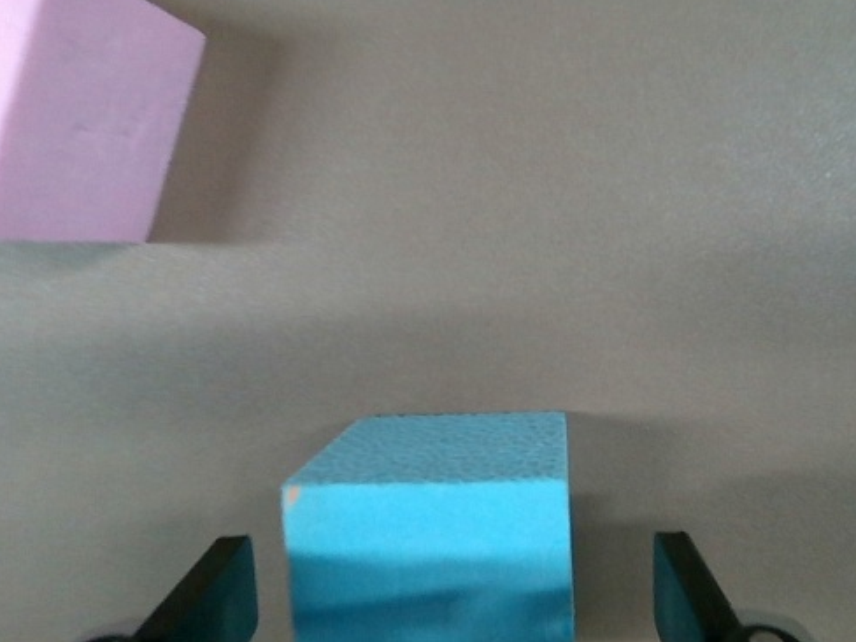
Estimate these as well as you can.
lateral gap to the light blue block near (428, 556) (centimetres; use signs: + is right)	-0.3
